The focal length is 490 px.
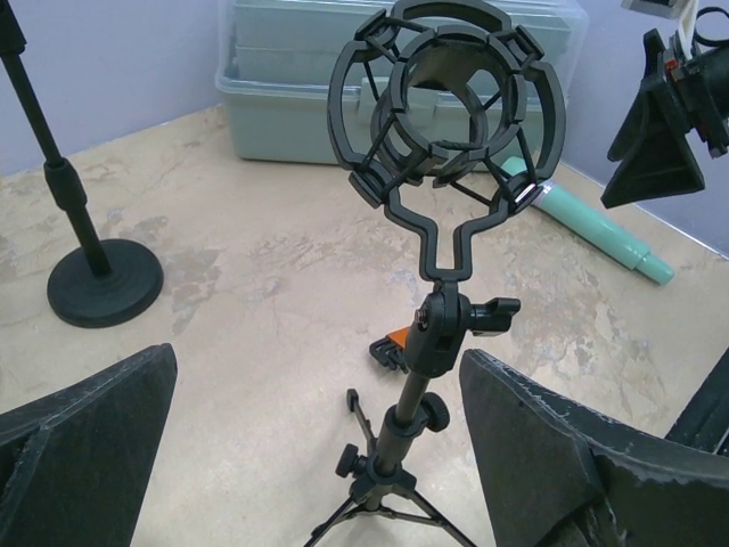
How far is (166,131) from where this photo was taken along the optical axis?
68.0cm

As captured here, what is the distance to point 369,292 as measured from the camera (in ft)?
1.722

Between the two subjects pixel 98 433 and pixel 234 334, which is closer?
pixel 98 433

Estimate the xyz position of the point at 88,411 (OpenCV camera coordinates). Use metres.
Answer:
(-0.054, 0.027, 0.093)

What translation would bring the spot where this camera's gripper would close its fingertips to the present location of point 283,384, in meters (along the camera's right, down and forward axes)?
(-0.060, 0.075, 0.294)

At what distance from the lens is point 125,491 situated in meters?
0.110

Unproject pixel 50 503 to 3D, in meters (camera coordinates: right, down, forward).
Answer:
(-0.054, 0.039, 0.081)

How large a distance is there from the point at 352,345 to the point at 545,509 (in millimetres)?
392

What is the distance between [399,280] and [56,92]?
1.550 ft

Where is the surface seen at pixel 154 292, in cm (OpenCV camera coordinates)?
(-21.1, 1.9, 48.2)

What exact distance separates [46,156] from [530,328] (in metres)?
0.469

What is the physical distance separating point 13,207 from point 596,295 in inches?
26.57

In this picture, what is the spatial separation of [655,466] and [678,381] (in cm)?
51.5

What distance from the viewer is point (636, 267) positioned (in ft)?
1.915

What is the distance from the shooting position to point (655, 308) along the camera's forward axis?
0.556m

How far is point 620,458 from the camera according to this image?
0.070 meters

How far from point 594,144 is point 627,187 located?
0.326m

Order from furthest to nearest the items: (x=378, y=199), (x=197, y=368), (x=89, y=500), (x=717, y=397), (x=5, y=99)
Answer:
1. (x=5, y=99)
2. (x=717, y=397)
3. (x=197, y=368)
4. (x=378, y=199)
5. (x=89, y=500)

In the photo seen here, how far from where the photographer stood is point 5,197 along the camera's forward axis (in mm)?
558

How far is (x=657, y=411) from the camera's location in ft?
1.536

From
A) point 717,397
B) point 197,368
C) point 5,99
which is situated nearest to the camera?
point 197,368

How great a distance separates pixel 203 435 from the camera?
15.80 inches

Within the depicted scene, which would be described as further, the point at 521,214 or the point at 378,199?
the point at 521,214

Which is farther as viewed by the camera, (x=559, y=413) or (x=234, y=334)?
(x=234, y=334)

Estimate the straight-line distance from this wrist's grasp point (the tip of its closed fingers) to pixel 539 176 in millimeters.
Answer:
119

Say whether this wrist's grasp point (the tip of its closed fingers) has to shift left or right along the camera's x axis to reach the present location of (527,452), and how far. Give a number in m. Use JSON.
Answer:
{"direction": "right", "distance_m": 0.046}

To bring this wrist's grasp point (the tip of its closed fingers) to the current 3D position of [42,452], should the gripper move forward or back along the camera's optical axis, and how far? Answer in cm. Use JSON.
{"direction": "back", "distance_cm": 7.0}
